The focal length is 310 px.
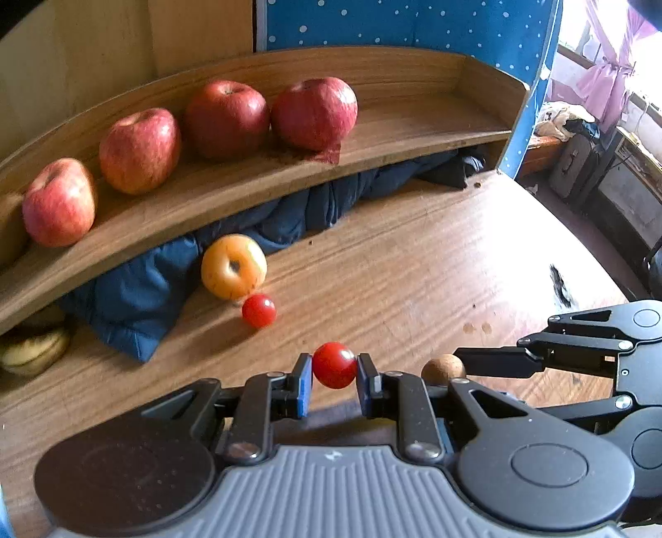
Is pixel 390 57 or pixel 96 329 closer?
pixel 96 329

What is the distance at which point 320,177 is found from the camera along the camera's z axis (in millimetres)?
219

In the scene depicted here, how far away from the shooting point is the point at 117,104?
0.163 m

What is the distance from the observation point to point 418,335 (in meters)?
0.218

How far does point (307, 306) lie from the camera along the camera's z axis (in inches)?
8.88

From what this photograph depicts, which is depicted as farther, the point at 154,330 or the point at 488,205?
the point at 488,205

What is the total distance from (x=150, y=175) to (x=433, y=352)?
0.235 metres

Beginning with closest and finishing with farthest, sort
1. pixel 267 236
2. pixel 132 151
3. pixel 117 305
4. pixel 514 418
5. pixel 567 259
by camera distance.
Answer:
pixel 514 418 → pixel 132 151 → pixel 117 305 → pixel 267 236 → pixel 567 259

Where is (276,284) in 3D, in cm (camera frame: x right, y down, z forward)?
(-4.4, -0.2, 23.4)

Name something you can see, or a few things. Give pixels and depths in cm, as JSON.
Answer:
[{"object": "bundled cloth", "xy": [137, 286], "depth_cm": 18.1}, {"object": "round fruit", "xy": [234, 267], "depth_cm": 20.1}, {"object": "small tomato", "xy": [259, 311], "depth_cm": 20.0}, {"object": "shelf", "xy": [414, 137], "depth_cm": 25.7}]

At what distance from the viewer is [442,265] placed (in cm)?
25.7

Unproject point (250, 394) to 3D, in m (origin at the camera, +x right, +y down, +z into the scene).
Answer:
(-0.026, 0.033, 0.088)

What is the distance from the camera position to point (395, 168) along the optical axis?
0.926 feet

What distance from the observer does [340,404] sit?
0.174 meters

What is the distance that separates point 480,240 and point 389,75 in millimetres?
208

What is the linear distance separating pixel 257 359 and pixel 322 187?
0.478 feet

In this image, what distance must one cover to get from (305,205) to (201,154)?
0.311 feet

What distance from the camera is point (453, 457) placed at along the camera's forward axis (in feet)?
0.178
